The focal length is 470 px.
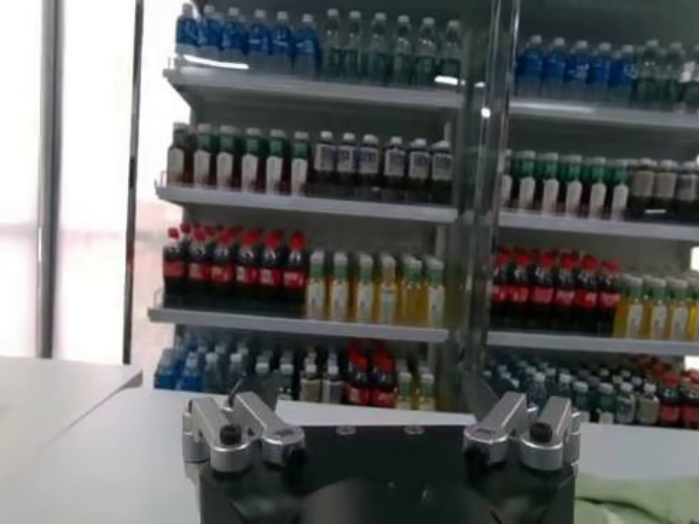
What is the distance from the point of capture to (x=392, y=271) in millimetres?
1425

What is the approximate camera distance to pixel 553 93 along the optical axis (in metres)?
1.49

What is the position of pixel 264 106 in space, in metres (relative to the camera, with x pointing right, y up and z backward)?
(-0.296, 0.538, -1.627)

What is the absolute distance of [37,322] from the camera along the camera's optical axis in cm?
200.8

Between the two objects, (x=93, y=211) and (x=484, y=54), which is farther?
(x=93, y=211)

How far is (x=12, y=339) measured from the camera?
2026 millimetres

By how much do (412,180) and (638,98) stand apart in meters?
0.78

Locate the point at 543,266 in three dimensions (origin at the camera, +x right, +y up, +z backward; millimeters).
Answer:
(597, -16, -1456)

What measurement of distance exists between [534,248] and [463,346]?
56.5cm

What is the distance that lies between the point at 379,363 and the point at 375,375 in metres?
0.04

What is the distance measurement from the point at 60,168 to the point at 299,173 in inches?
51.53

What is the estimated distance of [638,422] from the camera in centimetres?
145.9

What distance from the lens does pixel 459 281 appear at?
1.39 m

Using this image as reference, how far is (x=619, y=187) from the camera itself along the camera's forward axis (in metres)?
1.46

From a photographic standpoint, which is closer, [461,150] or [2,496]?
[2,496]

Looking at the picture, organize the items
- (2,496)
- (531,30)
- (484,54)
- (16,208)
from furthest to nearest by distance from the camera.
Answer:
(16,208)
(531,30)
(484,54)
(2,496)

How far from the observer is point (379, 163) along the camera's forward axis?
1.44 m

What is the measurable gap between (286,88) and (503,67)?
0.62m

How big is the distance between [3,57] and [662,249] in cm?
276.8

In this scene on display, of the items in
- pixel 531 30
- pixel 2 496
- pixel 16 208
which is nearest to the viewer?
pixel 2 496

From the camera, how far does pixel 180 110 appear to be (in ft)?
5.59

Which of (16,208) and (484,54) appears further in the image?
(16,208)

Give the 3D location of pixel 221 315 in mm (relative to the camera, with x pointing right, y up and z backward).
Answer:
(-373, -155, -1357)
